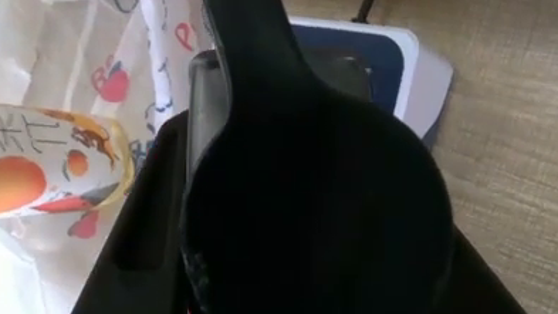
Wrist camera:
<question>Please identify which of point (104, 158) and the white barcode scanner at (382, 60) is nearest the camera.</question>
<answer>the white barcode scanner at (382, 60)</answer>
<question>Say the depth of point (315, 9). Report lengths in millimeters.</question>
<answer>254 millimeters</answer>
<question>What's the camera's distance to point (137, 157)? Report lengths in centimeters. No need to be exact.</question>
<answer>32 centimeters</answer>
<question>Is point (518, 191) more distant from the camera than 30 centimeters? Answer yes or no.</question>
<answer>no</answer>
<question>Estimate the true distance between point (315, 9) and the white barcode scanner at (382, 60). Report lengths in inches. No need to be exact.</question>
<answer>4 inches</answer>
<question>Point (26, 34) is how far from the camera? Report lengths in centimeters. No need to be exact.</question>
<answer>36 centimeters</answer>
